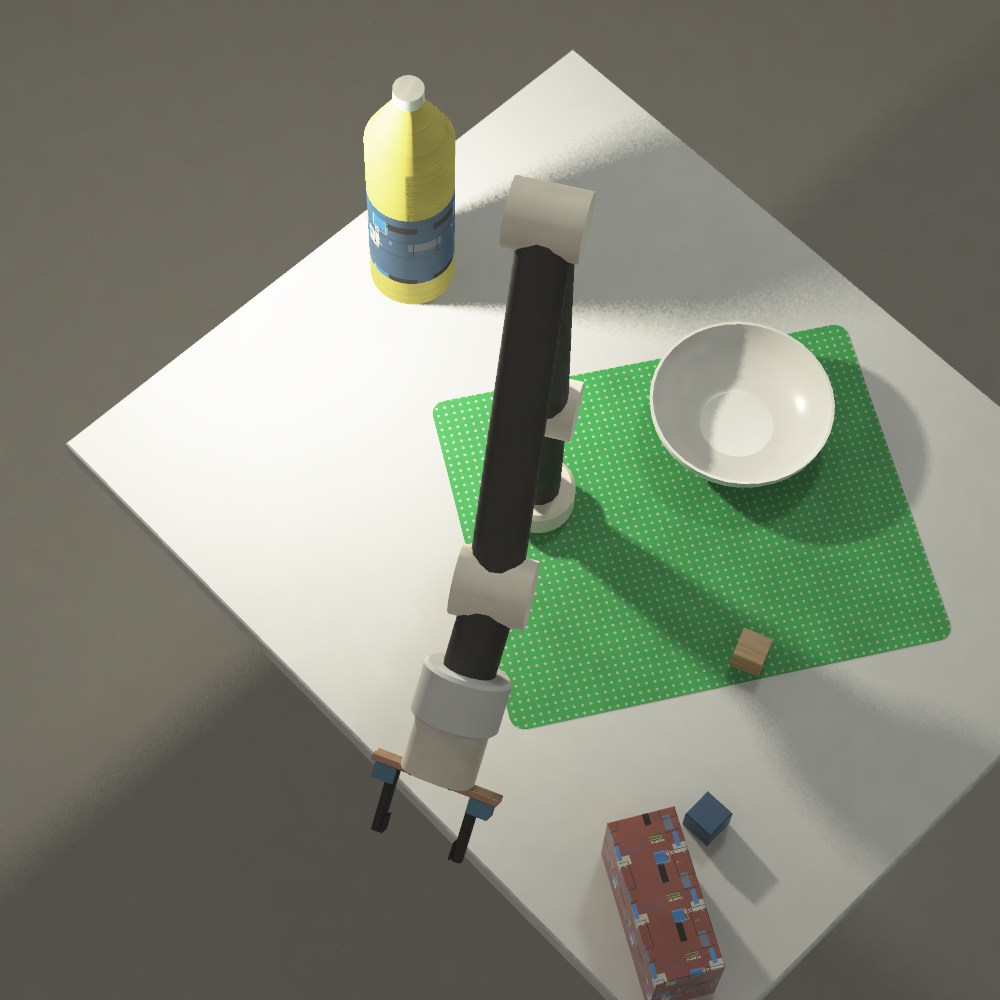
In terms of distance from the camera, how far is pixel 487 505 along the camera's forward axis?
1753 millimetres

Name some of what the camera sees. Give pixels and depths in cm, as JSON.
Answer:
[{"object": "bowl", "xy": [741, 404], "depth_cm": 231.8}, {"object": "block", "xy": [751, 652], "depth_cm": 216.9}]

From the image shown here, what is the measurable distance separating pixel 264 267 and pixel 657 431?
1.285 metres

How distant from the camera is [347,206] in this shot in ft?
11.319

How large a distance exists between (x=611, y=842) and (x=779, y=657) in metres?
0.285

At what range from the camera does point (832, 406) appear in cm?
226.5

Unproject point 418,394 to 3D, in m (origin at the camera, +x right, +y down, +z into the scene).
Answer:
(-0.083, -0.108, 2.320)

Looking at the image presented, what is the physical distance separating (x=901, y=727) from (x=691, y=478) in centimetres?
32.6

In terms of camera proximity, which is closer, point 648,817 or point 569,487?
point 648,817

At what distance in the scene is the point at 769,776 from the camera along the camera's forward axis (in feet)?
7.038

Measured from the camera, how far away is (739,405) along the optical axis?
231.7 centimetres

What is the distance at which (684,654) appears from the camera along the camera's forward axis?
2.198 m

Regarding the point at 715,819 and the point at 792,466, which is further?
the point at 792,466

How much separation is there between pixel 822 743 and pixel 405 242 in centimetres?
63.8

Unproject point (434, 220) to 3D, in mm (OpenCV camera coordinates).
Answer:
(-64, -275, 2240)

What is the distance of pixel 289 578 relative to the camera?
7.301ft

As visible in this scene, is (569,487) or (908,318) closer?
(569,487)

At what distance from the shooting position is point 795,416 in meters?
2.306
